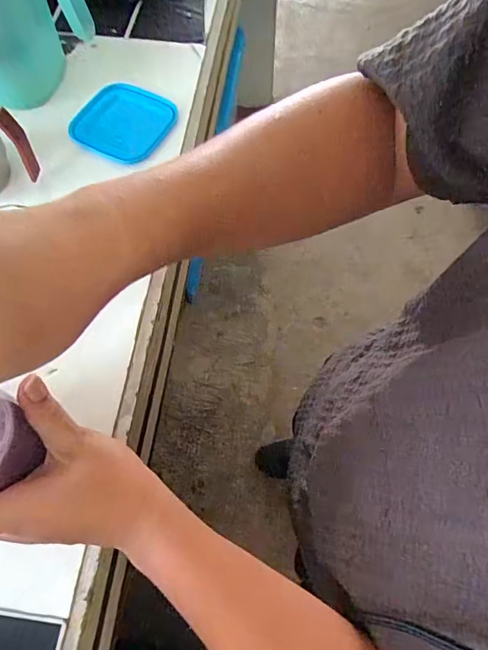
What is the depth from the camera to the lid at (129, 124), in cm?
47.1
